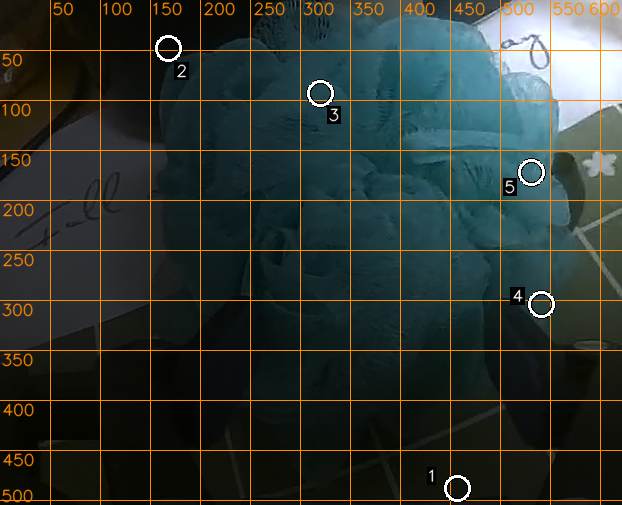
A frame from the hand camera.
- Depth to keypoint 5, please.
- 16.6 cm.
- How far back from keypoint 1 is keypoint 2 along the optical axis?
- 7.3 cm.
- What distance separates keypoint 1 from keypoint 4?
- 6.1 cm.
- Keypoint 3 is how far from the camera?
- 16.3 cm.
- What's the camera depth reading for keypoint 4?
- 17.3 cm.
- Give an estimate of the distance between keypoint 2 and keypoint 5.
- 16.2 cm.
